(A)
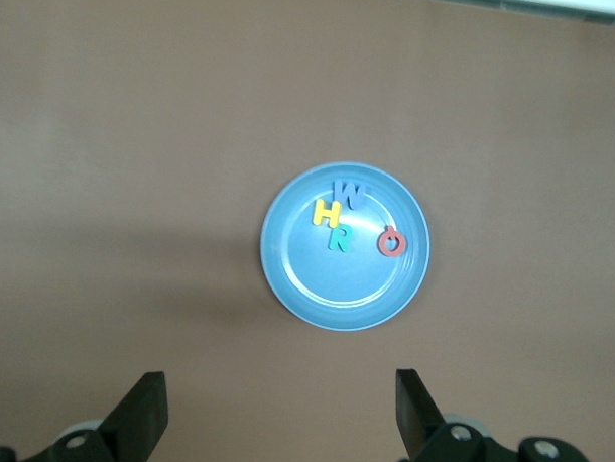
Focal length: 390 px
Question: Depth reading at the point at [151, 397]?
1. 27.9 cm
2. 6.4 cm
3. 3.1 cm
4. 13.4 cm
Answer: 4

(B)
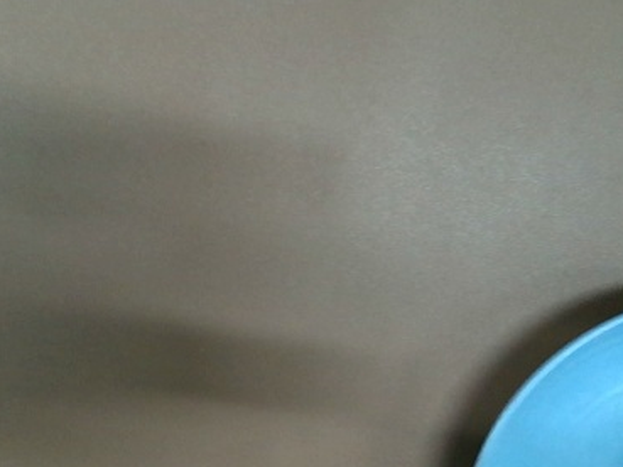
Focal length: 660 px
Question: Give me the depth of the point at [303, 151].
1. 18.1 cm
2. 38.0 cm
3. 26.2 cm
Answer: 3

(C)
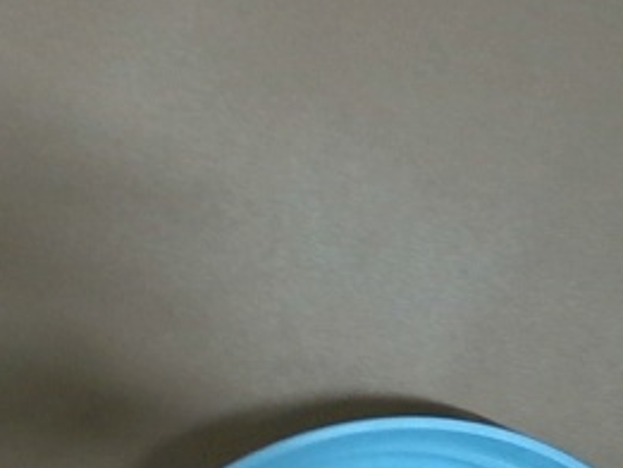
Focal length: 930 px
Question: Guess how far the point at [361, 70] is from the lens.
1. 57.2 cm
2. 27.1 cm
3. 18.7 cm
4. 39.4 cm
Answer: 2

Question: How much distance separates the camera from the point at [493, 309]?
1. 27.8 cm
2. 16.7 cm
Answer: 1

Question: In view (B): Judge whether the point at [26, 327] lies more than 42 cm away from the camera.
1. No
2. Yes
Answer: 1

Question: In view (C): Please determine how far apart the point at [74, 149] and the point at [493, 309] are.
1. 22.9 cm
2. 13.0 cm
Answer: 2

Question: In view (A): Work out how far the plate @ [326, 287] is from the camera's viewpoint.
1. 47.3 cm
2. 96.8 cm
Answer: 1

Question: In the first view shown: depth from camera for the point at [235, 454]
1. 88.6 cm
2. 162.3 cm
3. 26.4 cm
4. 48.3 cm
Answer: 4

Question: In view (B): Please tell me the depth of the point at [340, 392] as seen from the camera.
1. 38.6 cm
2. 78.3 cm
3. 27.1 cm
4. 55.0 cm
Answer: 3

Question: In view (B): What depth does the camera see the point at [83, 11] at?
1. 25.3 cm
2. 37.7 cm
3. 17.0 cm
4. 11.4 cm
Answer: 1

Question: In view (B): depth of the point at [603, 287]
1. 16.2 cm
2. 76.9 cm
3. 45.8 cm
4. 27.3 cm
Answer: 4

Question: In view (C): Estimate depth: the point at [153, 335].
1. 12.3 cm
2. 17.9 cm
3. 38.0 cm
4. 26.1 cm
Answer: 4

